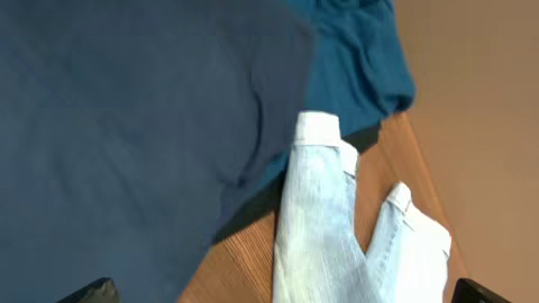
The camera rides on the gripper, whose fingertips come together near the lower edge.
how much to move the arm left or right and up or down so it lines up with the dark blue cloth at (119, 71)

The move is 4.5 inches left and 0.9 inches up.

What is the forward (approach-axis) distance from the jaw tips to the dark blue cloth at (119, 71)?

I'd say 7.1 inches.

